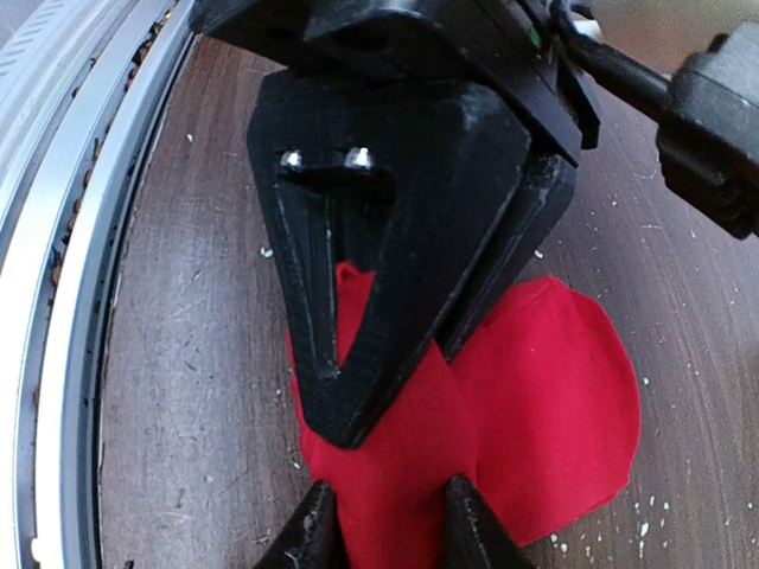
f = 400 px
**Question:** How far should I advance the hand so its fingertips are level with the sock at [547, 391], in centimetres?
**Answer:** 3.3 cm

**Question:** is the sock left of the jaws
Yes or no?
**Answer:** No

**Question:** Is the sock higher or lower than the gripper's aim point in the wrist camera, and by what distance, in centimetres?
**Answer:** 0.6 cm up

